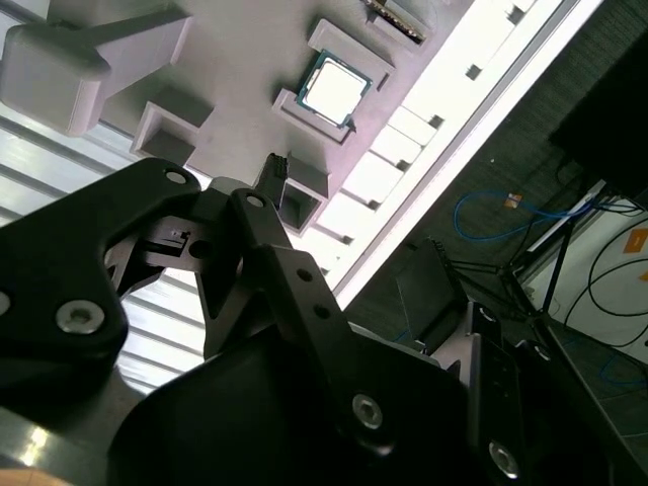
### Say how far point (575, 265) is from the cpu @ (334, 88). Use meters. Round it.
Close to 1.30 m.

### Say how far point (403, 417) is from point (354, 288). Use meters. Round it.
Close to 0.30 m.

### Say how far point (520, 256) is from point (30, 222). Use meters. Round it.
Close to 1.40 m.

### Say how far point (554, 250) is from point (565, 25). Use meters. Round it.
Close to 1.14 m.

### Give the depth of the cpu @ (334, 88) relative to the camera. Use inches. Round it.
Maybe 10 in.

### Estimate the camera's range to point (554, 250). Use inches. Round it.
Approximately 49 in.

